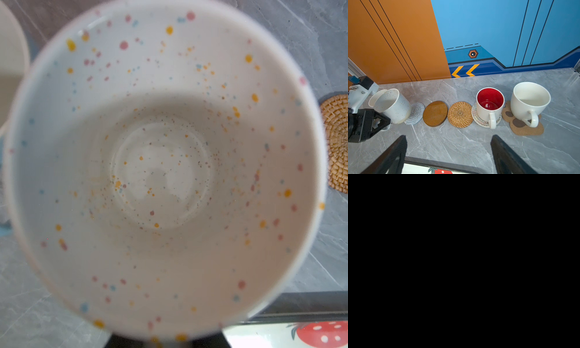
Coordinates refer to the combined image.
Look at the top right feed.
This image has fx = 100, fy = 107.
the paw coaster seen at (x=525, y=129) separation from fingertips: 325 millimeters.
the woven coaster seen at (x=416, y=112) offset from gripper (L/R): Left by 150 millimeters.
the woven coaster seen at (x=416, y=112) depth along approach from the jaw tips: 282 millimeters.
